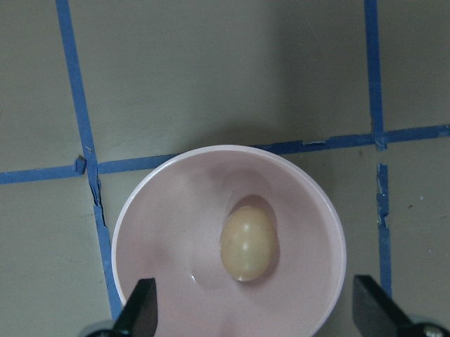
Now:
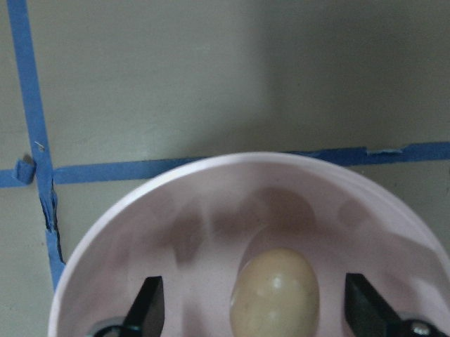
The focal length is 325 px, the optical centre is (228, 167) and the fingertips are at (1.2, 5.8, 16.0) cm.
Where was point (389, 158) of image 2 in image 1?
[318, 147]
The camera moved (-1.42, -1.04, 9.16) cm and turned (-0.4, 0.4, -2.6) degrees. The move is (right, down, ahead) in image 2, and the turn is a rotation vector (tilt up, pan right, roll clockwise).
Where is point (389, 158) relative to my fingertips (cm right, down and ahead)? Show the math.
Same point in image 1: (318, 147)
Lens distortion: small
With the camera's turn undone = (318, 147) rotated by (0.4, -0.4, 2.6) degrees = (316, 149)
Disparity in x = 316 - 389 = -73 px
Pixels from centre = 316 - 228 = 88 px
Depth = (focal length · move right - pixels from centre · move ahead) / disparity = (325 · (-1.42) - 88 · 9.16) / (-73) = (-461.5 - 806.08) / (-73) = -1267.58 / (-73) = 17.4 cm
Right of the camera = (x - centre x) · depth / focal length = (389 - 228) · 17.4 / 325 = 8.6 cm
Down from the camera = (y - centre y) · depth / focal length = (158 - 167) · 17.4 / 325 = -0.5 cm
Offset = (right, down, depth) - fingertips = (8.6, -0.5, 17.4) - (1.2, 5.8, 16.0) = (7.4, -6.3, 1.4) cm
Between the fingers? no
